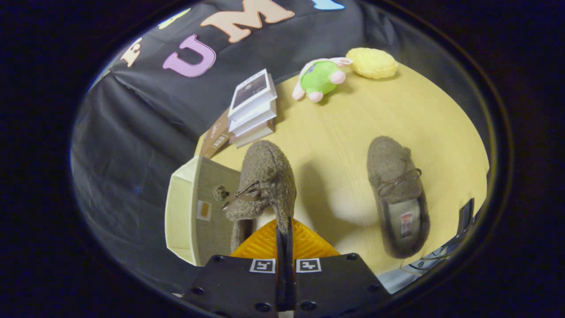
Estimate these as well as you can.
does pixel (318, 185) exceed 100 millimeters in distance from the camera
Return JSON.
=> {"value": true}
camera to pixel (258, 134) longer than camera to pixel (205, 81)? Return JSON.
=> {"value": false}
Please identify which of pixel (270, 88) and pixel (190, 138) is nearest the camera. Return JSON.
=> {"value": "pixel (270, 88)"}
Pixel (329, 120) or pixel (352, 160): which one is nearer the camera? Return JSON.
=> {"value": "pixel (352, 160)"}
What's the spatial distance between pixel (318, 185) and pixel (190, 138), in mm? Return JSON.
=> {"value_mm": 988}
